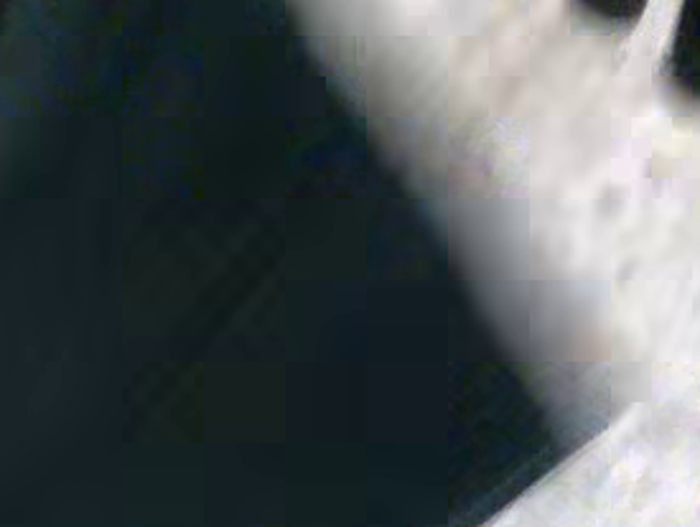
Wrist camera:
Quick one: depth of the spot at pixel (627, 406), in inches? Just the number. 18.9
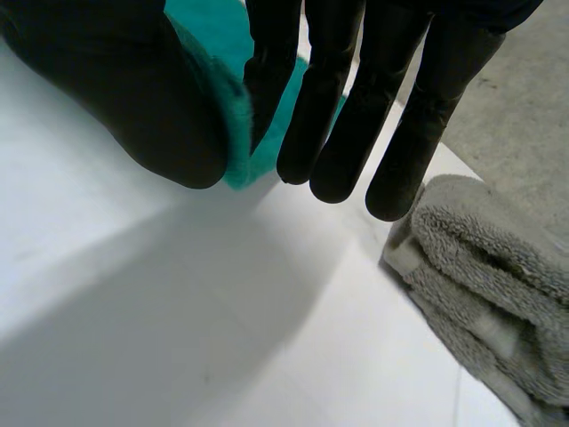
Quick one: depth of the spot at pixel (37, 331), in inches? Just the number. 4.8
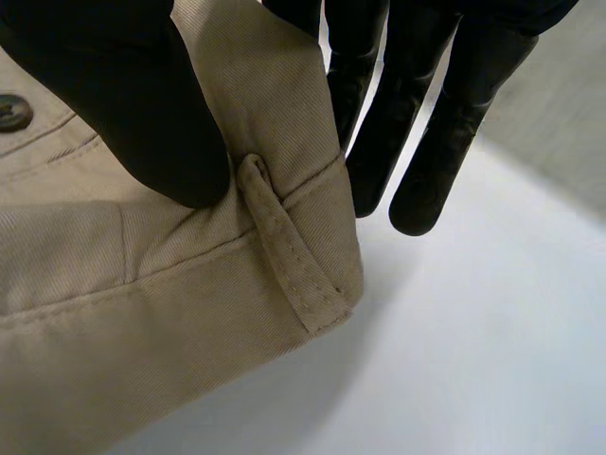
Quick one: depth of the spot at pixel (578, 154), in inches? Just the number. 18.7
